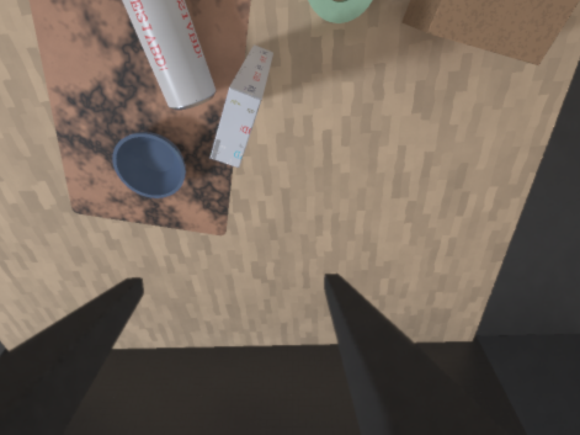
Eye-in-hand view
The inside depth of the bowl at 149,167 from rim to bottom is 3.0 centimeters.
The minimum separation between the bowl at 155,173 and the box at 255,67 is 9.1 centimeters.
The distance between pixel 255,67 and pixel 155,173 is 22.3 centimeters.
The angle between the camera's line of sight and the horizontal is 55°.
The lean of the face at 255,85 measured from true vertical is 0°.
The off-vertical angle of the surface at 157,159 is 90°.
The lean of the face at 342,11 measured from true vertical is 90°.
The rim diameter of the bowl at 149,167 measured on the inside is 7.7 centimeters.
